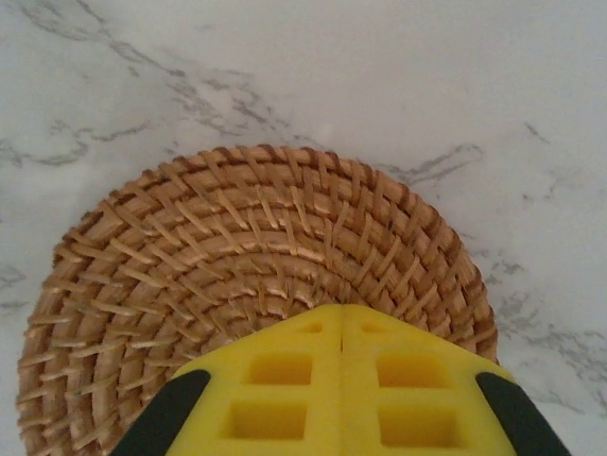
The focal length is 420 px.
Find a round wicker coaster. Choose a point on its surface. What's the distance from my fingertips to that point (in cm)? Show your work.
Where the fingertips would meet: pixel (342, 328), depth ≈ 9.5 cm
Round wicker coaster: pixel (225, 242), depth ≈ 9.2 cm
Forward = object depth - fingertip depth = 9.2 - 9.5 = -0.3 cm
Right of the fingertips ≈ -2.6 cm
Down from the fingertips ≈ -2.0 cm
Distance = √(forward² + right² + down²) = √((-0.3)² + (-2.6)² + (-2.0)²) = 3.3 cm
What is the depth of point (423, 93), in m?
0.100
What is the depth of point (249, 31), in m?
0.096
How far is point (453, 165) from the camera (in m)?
0.100
